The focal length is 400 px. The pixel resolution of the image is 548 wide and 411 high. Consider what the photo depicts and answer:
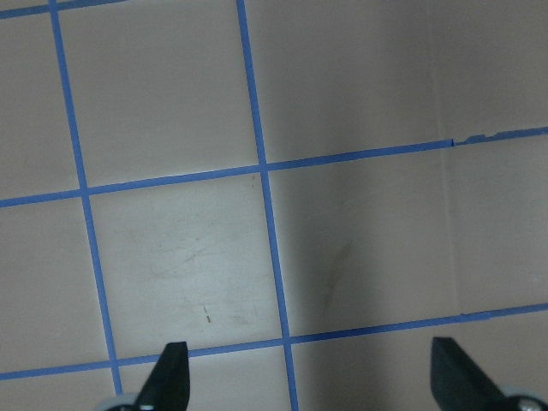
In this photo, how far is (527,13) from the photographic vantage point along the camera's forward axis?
0.51 m

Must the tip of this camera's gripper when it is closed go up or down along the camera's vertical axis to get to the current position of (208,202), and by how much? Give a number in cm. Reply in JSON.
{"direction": "up", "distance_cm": 6.4}

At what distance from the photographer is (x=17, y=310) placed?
53.9 cm

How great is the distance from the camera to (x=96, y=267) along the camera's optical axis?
21.07 inches

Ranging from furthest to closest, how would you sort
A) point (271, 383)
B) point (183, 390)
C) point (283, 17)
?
point (271, 383), point (283, 17), point (183, 390)

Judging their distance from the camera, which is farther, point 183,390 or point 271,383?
point 271,383

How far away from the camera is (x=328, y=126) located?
0.52 meters

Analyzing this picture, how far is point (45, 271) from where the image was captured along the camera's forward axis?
0.54 m

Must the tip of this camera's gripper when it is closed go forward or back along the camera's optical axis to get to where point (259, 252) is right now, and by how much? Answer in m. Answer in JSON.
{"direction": "forward", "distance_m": 0.375}

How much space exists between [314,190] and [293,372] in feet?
0.83

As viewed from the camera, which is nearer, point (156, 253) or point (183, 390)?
point (183, 390)

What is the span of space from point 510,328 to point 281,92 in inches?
17.73

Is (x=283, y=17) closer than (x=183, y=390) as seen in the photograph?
No

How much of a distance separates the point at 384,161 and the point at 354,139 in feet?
0.16

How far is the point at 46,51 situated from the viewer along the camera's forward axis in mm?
511

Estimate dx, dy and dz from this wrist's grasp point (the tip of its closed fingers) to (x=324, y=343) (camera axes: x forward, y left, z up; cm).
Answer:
(38.7, -5.3, -13.1)

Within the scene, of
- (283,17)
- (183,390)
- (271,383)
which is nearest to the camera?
(183,390)

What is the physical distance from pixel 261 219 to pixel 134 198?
0.564 feet

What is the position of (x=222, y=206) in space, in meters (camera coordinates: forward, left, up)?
(0.530, 0.072, 0.000)

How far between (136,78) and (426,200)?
0.41 metres

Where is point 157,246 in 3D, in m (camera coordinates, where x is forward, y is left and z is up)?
(0.534, 0.160, -0.053)

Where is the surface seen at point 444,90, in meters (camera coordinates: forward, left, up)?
(0.519, -0.220, 0.153)

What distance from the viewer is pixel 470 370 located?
12.1 centimetres

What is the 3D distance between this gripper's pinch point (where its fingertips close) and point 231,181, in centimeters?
38.4

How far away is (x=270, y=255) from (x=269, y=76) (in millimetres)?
236

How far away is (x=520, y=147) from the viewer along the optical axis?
527mm

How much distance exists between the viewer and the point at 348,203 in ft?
1.74
